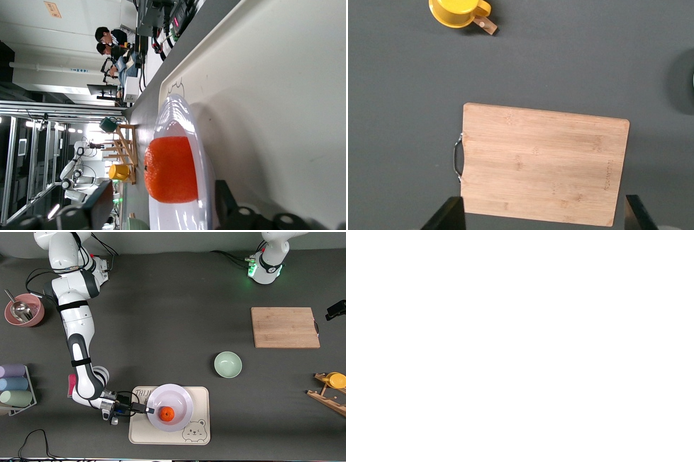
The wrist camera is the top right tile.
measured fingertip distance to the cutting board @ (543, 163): 40.2 cm
